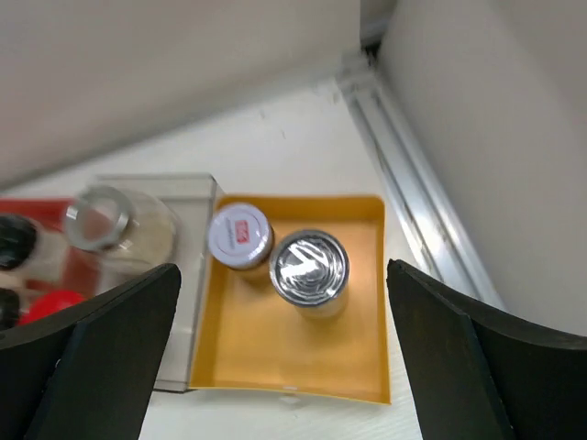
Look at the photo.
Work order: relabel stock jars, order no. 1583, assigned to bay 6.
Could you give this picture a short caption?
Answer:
A robot gripper hovers over coloured trays holding small lidded containers.
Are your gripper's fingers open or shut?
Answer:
Open
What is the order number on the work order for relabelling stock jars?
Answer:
The order number is 1583.
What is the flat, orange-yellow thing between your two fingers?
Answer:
A shallow tray
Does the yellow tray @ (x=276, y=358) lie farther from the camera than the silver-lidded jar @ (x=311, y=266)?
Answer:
yep
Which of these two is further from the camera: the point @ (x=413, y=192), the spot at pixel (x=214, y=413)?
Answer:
the point @ (x=413, y=192)
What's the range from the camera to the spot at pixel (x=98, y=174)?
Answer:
about 50.1 cm
